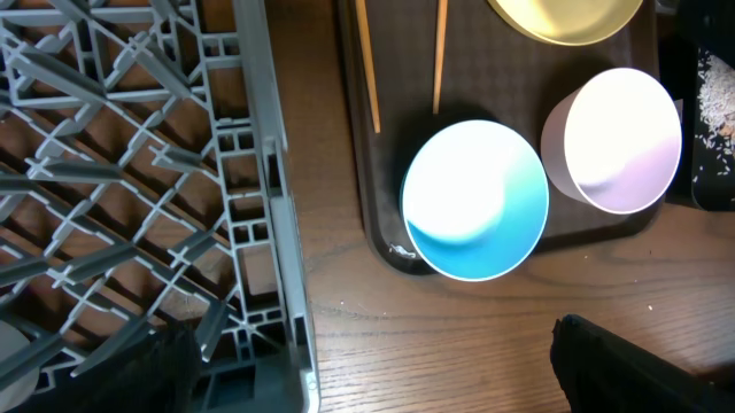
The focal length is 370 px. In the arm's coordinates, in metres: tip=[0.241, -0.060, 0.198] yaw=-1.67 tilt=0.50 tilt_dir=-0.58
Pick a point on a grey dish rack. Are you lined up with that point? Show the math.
Grey dish rack: at (277, 378)
Going straight down, the gripper lands at: (304, 243)
Offset right in the image: about -0.022 m
Offset up in the image: about -0.086 m
Image right, in the arm's axes = (cos(yaw), sin(yaw)) = (cos(-1.67), sin(-1.67)) = (-0.099, -0.995)
Image up, in the arm's axes = (-sin(yaw), cos(yaw)) = (0.995, -0.099)
Move = offset right * image right + offset up * image up = -0.022 * (-0.099, -0.995) + (-0.086) * (0.995, -0.099) = (-0.083, 0.030) m
Target = tip + move = (0.241, -0.060) + (-0.083, 0.030) = (0.158, -0.030) m
Length of the move = sqrt((-0.083)^2 + 0.030^2) = 0.088 m
Lined up (within 0.02 m)? 0.088 >= 0.02, so no
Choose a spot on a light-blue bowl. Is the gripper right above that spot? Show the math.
Light-blue bowl: at (476, 187)
Going straight down, the gripper lands at: (304, 243)
Offset right in the image: about 0.143 m
Offset up in the image: about 0.046 m
Image right, in the arm's axes = (cos(yaw), sin(yaw)) = (cos(-1.67), sin(-1.67)) = (-0.099, -0.995)
Image up, in the arm's axes = (-sin(yaw), cos(yaw)) = (0.995, -0.099)
Move = offset right * image right + offset up * image up = 0.143 * (-0.099, -0.995) + 0.046 * (0.995, -0.099) = (0.032, -0.147) m
Target = tip + move = (0.241, -0.060) + (0.032, -0.147) = (0.273, -0.207) m
Length of the move = sqrt(0.032^2 + (-0.147)^2) = 0.150 m
Lined up (within 0.02 m)? 0.150 >= 0.02, so no
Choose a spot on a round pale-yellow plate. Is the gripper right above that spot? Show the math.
Round pale-yellow plate: at (559, 22)
Going straight down, the gripper lands at: (304, 243)
Offset right in the image: about 0.224 m
Offset up in the image: about 0.197 m
Image right, in the arm's axes = (cos(yaw), sin(yaw)) = (cos(-1.67), sin(-1.67)) = (-0.099, -0.995)
Image up, in the arm's axes = (-sin(yaw), cos(yaw)) = (0.995, -0.099)
Move = offset right * image right + offset up * image up = 0.224 * (-0.099, -0.995) + 0.197 * (0.995, -0.099) = (0.174, -0.242) m
Target = tip + move = (0.241, -0.060) + (0.174, -0.242) = (0.415, -0.302) m
Length of the move = sqrt(0.174^2 + (-0.242)^2) = 0.298 m
Lined up (within 0.02 m)? 0.298 >= 0.02, so no
